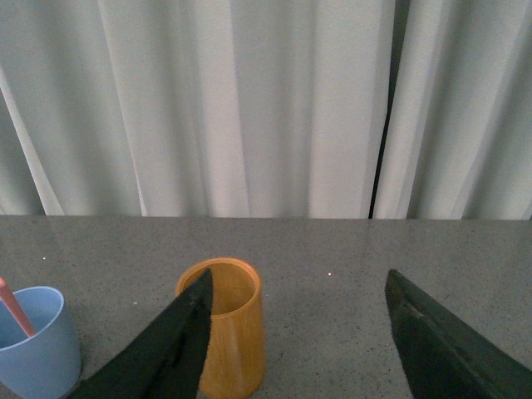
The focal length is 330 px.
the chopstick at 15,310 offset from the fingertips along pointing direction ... 10.6 centimetres
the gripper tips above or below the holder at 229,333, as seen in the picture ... Above
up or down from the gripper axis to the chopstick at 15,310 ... Down
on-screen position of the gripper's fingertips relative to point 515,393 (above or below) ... Above
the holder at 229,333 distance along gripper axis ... 11.8 centimetres
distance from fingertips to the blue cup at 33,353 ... 31.5 centimetres
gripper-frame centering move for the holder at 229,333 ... 4.1 centimetres to the left / 17.4 centimetres down
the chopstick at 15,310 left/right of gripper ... Left
